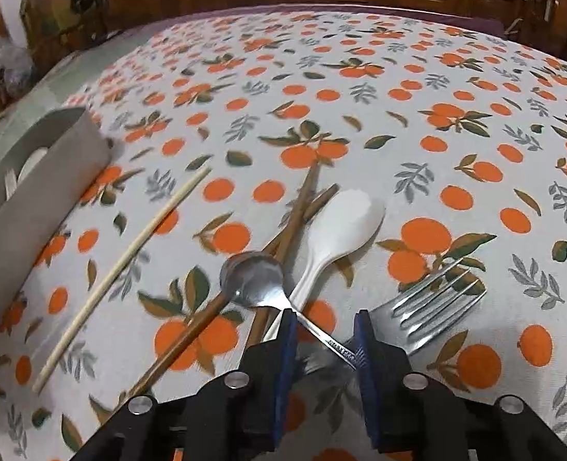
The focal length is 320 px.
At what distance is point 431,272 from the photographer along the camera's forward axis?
0.467 feet

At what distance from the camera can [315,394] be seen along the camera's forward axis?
0.118 m

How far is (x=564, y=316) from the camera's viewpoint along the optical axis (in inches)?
4.31

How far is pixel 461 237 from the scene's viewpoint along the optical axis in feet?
0.495

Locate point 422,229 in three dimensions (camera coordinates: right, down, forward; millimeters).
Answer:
(74, -1, 159)

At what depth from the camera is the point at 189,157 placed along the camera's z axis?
23.3cm

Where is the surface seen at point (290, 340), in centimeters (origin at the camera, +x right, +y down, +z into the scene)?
(0.2, 3.6, 10.1)

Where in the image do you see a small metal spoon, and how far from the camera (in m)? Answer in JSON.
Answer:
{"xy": [253, 279], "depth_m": 0.148}

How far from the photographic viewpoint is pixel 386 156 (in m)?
0.198

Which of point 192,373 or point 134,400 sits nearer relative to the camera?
point 134,400

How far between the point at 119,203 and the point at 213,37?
375 millimetres

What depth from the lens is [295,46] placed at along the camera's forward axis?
0.353m

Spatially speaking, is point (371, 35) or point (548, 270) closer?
point (548, 270)

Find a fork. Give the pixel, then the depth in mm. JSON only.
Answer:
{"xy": [436, 301], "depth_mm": 133}

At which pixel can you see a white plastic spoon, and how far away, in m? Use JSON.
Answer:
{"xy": [347, 218], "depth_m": 0.158}

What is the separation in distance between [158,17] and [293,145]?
1.676 meters

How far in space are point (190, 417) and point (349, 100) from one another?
252mm

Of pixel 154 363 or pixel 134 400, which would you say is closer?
pixel 134 400

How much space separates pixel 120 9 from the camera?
1369 mm

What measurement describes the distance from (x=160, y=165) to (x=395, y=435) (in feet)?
0.774
